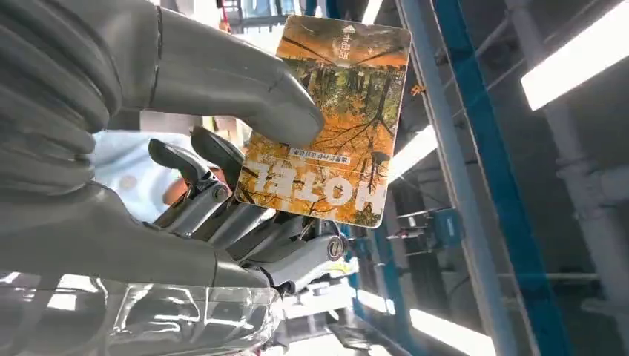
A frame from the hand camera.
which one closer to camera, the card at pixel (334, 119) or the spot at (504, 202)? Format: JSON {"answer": "card at pixel (334, 119)"}
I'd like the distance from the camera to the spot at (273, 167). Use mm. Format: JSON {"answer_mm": 122}
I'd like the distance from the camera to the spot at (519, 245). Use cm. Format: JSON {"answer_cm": 198.9}
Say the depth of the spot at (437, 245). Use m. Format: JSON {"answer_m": 2.186}
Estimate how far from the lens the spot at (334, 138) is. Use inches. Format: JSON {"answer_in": 4.7}
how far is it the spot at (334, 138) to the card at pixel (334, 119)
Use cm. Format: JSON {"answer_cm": 0.7}
